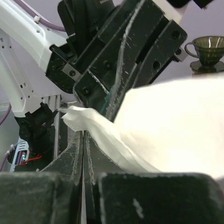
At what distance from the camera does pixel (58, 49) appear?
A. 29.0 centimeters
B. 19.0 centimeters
A
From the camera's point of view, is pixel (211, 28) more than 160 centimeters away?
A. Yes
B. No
B
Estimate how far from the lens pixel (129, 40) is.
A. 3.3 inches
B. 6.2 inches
B
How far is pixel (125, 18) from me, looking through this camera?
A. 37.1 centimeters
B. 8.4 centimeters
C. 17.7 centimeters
C
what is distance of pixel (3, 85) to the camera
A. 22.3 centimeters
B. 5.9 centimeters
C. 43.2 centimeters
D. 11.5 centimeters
C
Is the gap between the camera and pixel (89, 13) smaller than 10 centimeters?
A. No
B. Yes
A
